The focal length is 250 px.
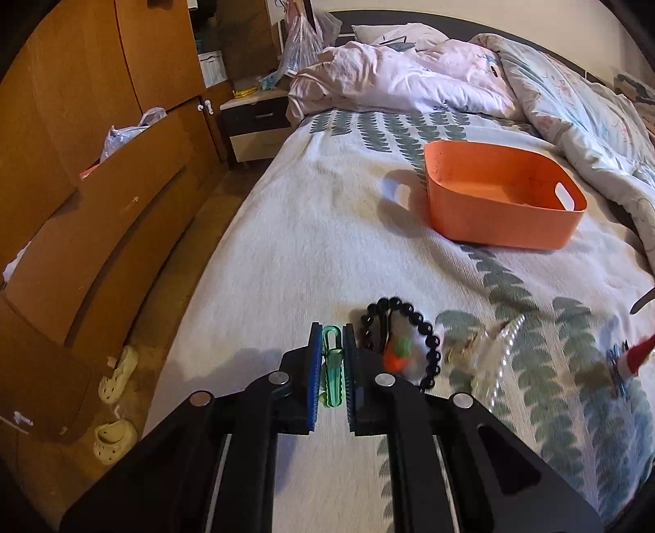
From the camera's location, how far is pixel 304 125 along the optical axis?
1.942 ft

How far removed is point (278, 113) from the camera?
3.429 ft

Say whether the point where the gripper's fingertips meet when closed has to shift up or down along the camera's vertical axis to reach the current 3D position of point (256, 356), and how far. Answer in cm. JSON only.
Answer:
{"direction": "down", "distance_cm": 3.4}

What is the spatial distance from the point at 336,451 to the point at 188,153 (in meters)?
0.994

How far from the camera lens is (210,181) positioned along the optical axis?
1.195m

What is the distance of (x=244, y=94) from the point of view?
1.087m

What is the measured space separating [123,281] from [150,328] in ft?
0.682

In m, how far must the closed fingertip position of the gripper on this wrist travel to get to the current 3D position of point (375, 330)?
0.055

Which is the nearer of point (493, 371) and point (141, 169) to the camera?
point (493, 371)

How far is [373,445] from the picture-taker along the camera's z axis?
132 mm

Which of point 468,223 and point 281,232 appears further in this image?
point 281,232

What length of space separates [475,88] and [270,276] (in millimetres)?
755

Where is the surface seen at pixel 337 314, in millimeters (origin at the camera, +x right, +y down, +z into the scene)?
(7, 37, 197)

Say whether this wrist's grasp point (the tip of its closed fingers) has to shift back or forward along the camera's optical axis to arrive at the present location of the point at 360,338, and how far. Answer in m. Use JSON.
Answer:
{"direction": "forward", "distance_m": 0.051}

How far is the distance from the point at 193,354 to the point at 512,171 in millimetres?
445

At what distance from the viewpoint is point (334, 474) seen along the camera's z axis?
0.120m

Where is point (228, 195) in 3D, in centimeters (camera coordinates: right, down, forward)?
(-51.0, -36.3, 117.5)

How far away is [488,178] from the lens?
291 mm

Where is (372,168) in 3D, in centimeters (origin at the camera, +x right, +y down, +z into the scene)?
(6.3, -14.2, 34.0)

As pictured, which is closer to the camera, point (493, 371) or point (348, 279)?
point (493, 371)

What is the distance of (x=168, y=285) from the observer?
819mm

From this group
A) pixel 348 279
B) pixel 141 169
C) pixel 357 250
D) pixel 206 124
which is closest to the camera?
pixel 348 279

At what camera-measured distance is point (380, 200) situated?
28.7cm

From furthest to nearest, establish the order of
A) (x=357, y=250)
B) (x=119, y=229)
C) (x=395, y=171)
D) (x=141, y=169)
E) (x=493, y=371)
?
(x=141, y=169) > (x=119, y=229) > (x=395, y=171) > (x=357, y=250) > (x=493, y=371)

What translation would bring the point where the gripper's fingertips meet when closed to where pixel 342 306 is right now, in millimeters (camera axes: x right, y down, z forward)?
(11, -4, 70)

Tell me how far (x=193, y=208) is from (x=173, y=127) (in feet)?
1.176

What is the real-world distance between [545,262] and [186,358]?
1.247 ft
